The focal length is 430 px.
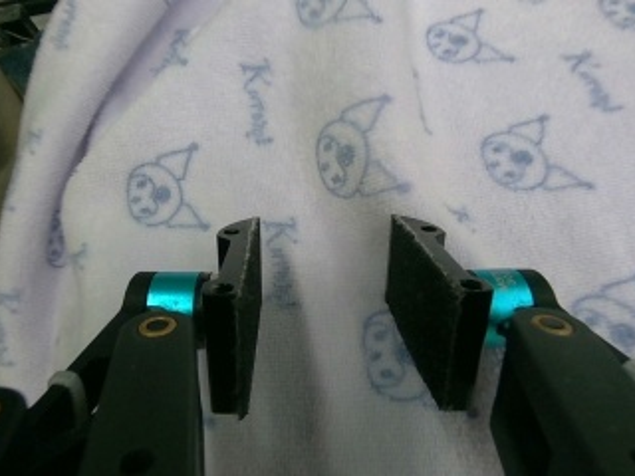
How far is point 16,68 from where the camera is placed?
0.296 metres

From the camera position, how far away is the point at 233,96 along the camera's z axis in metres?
0.157

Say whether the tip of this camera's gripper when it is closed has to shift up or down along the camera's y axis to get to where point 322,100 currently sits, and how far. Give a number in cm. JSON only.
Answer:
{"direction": "up", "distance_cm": 5.4}

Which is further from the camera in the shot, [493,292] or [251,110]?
[251,110]

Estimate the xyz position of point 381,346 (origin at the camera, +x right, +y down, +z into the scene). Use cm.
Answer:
(1.5, 2.5, 10.3)

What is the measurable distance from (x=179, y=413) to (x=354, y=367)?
67mm

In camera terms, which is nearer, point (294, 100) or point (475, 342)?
point (475, 342)

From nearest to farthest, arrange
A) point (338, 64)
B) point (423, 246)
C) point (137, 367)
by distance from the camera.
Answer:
point (137, 367)
point (423, 246)
point (338, 64)

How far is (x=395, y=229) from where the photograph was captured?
9.7 cm

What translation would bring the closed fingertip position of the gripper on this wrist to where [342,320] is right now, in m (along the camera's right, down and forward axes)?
(0.007, 0.015, -0.001)

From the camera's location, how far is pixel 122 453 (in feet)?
0.152

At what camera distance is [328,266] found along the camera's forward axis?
11.3cm

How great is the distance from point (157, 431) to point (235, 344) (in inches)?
1.02

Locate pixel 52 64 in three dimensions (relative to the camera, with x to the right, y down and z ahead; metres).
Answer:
(-0.104, -0.068, 0.160)

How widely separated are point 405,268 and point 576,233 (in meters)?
0.056

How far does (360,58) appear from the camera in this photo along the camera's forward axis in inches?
5.91

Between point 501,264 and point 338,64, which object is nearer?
point 501,264

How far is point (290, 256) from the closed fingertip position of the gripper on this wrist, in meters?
0.007

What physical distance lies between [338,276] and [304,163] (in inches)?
1.68

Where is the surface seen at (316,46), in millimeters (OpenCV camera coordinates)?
(-1, -70, 157)

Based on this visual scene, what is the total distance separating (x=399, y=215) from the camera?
10.5cm

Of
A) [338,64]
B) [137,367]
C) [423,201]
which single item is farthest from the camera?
[338,64]

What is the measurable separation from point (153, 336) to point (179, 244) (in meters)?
0.069

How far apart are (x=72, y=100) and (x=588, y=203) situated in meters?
0.173

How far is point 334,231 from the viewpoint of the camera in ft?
0.410

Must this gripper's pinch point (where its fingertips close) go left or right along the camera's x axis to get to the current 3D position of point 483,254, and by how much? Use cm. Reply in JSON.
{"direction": "right", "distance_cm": 4.1}

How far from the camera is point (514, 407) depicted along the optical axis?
7.0cm
